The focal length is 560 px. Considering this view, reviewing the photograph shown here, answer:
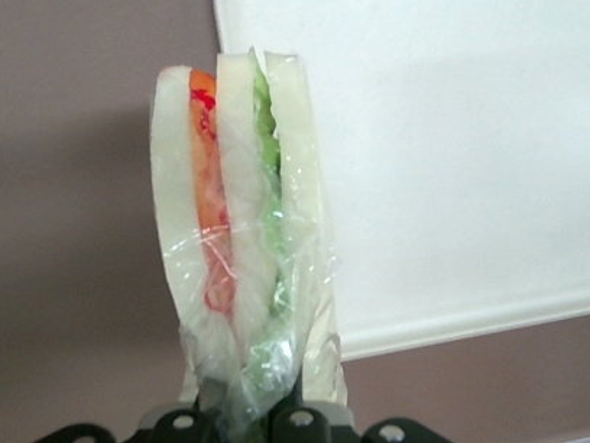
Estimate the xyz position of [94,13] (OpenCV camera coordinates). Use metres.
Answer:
(-0.111, -0.115, 0.311)

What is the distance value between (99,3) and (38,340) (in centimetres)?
21.1

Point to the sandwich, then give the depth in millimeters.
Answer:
(242, 255), 133 millimeters

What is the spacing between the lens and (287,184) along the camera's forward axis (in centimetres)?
13.5

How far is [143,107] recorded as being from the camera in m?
0.330

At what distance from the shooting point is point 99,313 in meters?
0.367

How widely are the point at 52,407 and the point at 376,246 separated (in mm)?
238

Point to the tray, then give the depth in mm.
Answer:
(543,110), 351 mm

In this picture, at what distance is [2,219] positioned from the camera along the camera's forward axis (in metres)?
0.343

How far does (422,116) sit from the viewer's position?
0.345m

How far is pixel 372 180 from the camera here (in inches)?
13.99

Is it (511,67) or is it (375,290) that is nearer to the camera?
(511,67)

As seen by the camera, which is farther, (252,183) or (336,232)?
(336,232)

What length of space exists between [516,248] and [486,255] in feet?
0.073

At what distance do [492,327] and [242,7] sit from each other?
27.3cm

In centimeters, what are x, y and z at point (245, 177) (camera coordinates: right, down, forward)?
(-1.2, -1.1, 13.5)

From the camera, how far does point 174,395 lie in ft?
1.284

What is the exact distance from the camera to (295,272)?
0.134m
